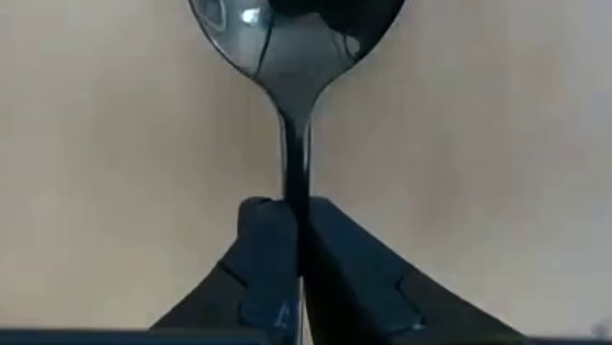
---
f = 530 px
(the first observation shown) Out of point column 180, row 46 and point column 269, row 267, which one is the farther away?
point column 180, row 46

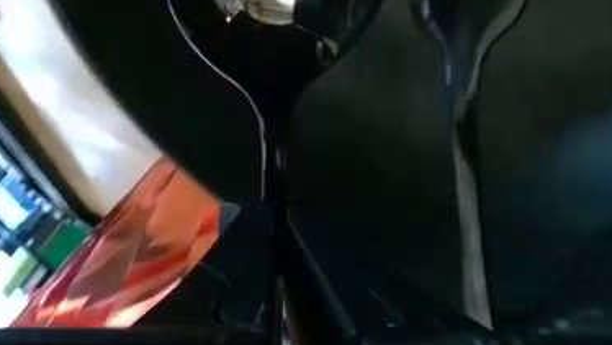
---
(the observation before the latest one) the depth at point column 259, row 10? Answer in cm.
9.6

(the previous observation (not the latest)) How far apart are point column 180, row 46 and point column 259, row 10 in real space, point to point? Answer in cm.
2.8

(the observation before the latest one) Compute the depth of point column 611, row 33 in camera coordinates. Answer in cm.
12.0

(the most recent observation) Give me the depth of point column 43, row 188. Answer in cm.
58.2

